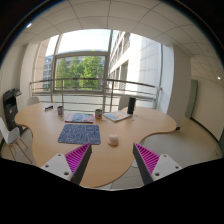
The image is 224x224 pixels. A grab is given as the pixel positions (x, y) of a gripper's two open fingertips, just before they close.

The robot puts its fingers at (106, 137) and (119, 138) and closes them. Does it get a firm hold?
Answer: Yes

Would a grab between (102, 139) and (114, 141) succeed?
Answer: No

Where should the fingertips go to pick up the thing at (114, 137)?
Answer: [[107, 140], [119, 141]]

